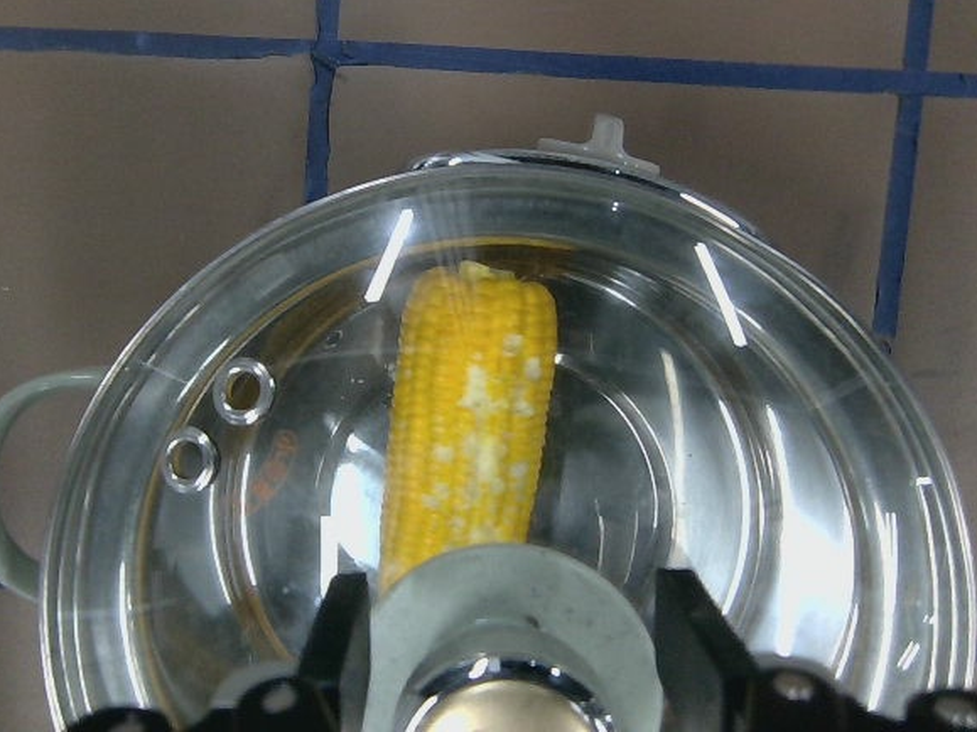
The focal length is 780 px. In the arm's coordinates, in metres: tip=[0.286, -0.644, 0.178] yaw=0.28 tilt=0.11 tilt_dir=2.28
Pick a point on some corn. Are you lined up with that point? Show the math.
Corn: at (480, 326)
Where the gripper would land: (509, 602)
Offset right in the picture ≈ -0.006 m
Offset up in the picture ≈ 0.057 m
Picture right, in the arm's axes = (cos(yaw), sin(yaw)) = (cos(0.28), sin(0.28)) = (0.961, 0.276)
Picture up, in the arm's axes = (-sin(yaw), cos(yaw)) = (-0.276, 0.961)
Move = offset right × picture right + offset up × picture up = -0.006 × (0.961, 0.276) + 0.057 × (-0.276, 0.961) = (-0.021, 0.053) m
New position = tip + move = (0.286, -0.644) + (-0.021, 0.053) = (0.265, -0.591) m
Distance to move = √((-0.021)² + 0.053²) = 0.057 m
Lined up (within 0.02 m)? 0.057 ≥ 0.02, so no
